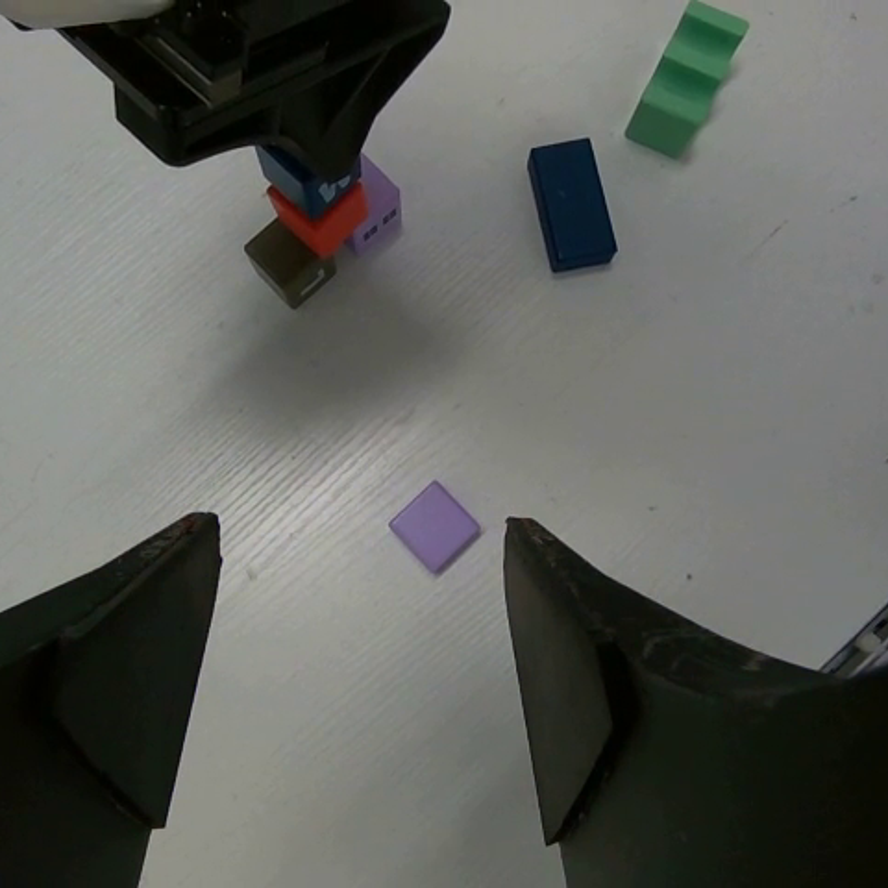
<question>Based on the image, should the gripper go left or right to retreat from the dark grey block seen at (289, 267)?
[A] right
[B] left</question>
<answer>[A] right</answer>
<question>which way does the lilac block seen at (437, 528) need to move to get to the dark grey block seen at (289, 267)? left or right?
[A] left
[B] right</question>
<answer>[A] left</answer>
<question>Which horizontal direction, as seen in the wrist camera image, should the green stepped block seen at (670, 115) be moved so it's aligned with the gripper?
[A] right
[B] left</question>
<answer>[B] left</answer>
<question>Which vertical direction in the frame gets the dark grey block seen at (289, 267) over to the lilac block seen at (437, 528)?
[A] down
[B] up</question>
<answer>[A] down</answer>
<question>To avoid the blue block seen at (565, 174), does the gripper go right or left?
[A] left
[B] right</question>
<answer>[A] left</answer>
<question>If the green stepped block seen at (670, 115) were slid to the lilac block seen at (437, 528), which way would it move in the image, down or up?
[A] down
[B] up</question>
<answer>[A] down</answer>
